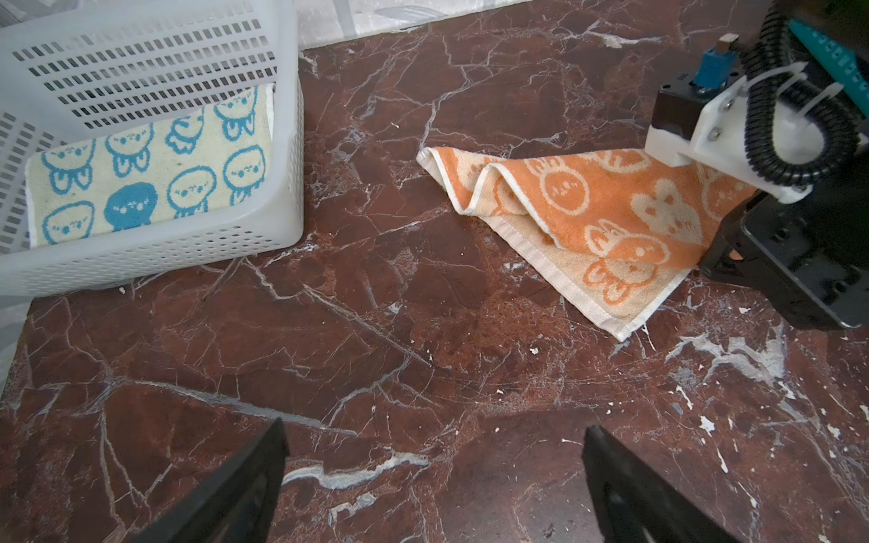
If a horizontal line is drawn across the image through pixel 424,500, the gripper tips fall above it.
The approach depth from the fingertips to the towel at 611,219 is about 20.1 cm.
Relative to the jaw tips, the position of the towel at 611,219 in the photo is higher.
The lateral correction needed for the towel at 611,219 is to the right.
